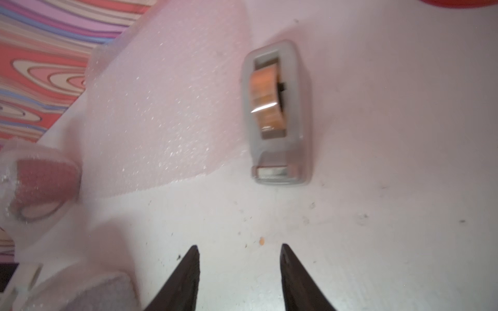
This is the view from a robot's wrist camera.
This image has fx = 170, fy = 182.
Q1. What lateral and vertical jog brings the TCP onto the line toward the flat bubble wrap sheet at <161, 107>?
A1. Left 0.13 m, up 0.03 m

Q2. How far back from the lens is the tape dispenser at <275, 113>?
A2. 0.14 m

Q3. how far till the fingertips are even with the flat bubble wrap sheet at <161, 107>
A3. 0.22 m

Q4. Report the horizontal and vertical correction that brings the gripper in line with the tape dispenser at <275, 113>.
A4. Right 0.03 m, up 0.05 m

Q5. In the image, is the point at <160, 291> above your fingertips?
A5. No

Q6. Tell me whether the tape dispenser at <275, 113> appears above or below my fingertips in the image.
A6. Above

